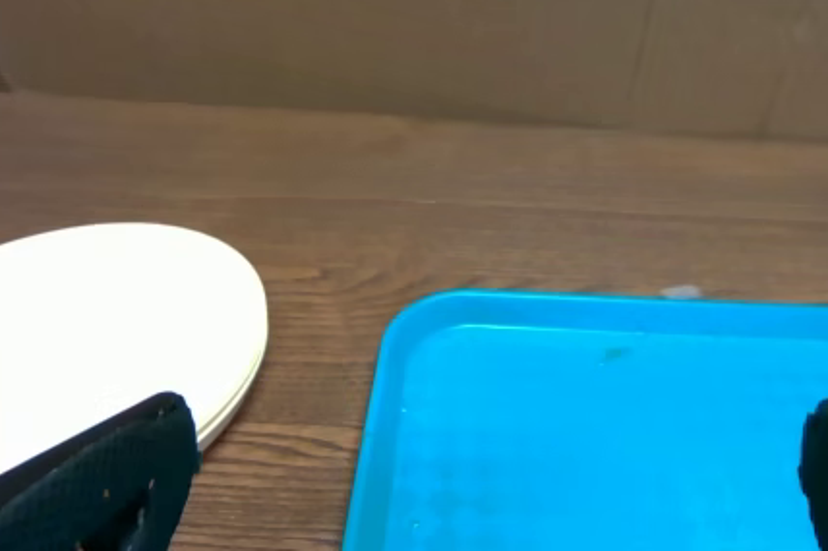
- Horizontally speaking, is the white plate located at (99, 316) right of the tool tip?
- no
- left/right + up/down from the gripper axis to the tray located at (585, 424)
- right 4 centimeters / down 16 centimeters
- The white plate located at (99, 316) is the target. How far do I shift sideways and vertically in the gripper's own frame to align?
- left 22 centimeters / down 13 centimeters
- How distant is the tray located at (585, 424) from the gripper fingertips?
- 22 centimeters
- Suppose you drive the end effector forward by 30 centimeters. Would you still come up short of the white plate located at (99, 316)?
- no
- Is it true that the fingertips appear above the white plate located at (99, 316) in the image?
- no
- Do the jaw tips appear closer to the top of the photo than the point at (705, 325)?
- no
